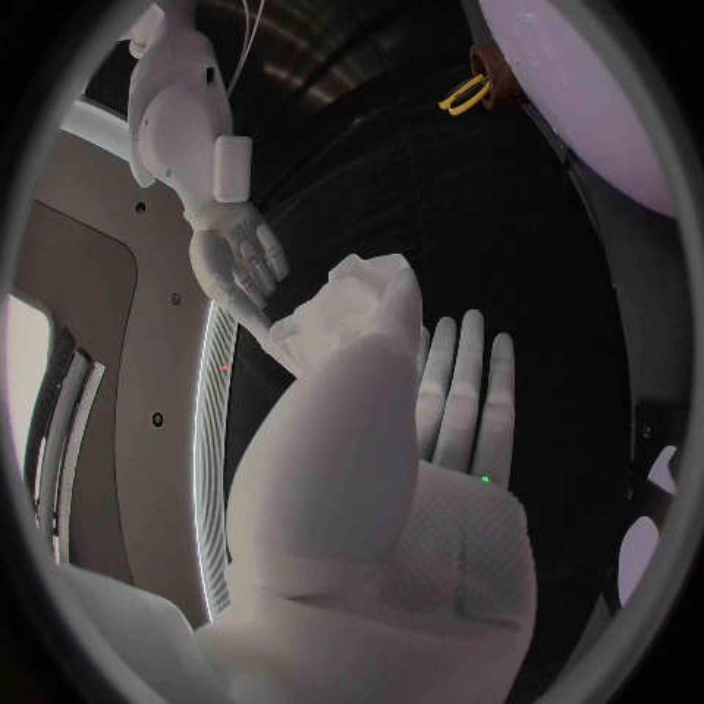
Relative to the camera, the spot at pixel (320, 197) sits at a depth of 935 millimeters.
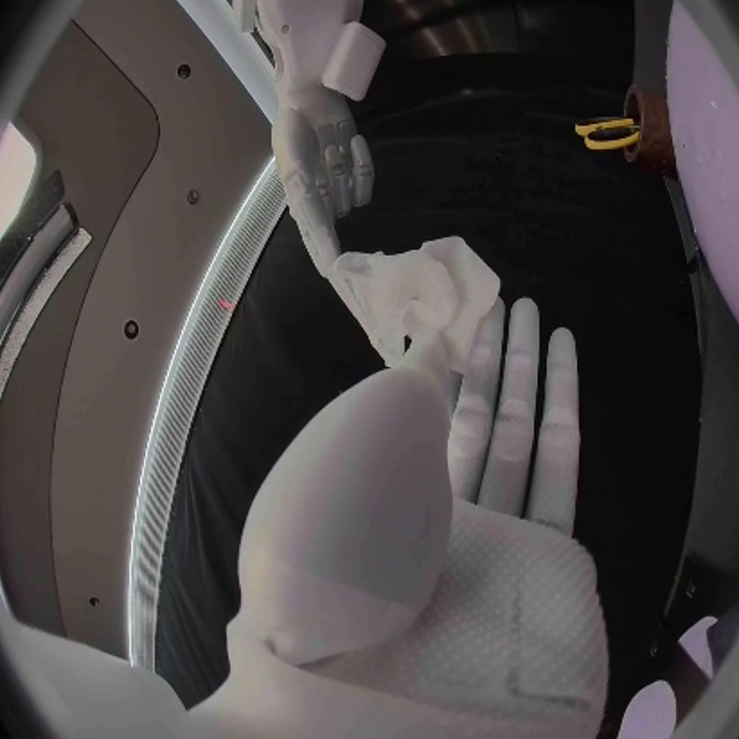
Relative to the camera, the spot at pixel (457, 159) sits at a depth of 739 millimeters.
